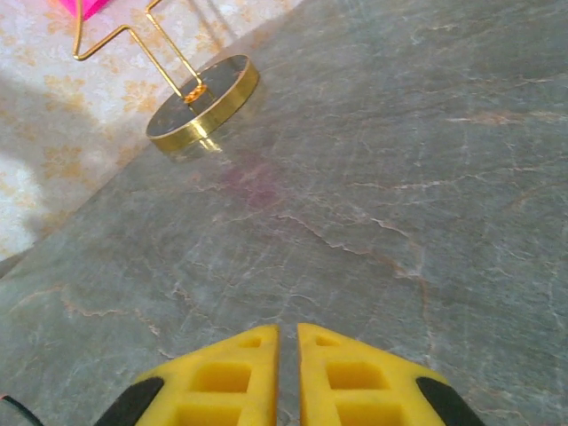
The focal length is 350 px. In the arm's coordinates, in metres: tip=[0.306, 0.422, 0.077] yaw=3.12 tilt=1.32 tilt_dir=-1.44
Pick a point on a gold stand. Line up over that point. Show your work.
Gold stand: at (200, 106)
Going straight down, the gripper lands at: (364, 405)
Offset right in the picture ≈ -0.125 m
Offset up in the picture ≈ 0.309 m
Picture right, in the arm's axes = (cos(yaw), sin(yaw)) = (cos(3.12), sin(3.12)) = (-1.000, 0.022)
Picture up, in the arm's axes = (-sin(yaw), cos(yaw)) = (-0.022, -1.000)
Move = offset right × picture right + offset up × picture up = -0.125 × (-1.000, 0.022) + 0.309 × (-0.022, -1.000) = (0.118, -0.312) m
New position = tip + move = (0.306, 0.422) + (0.118, -0.312) = (0.424, 0.110) m
Length of the move = √(0.118² + (-0.312)²) = 0.334 m
Lined up to begin with (within 0.02 m)? 0.334 ≥ 0.02, so no
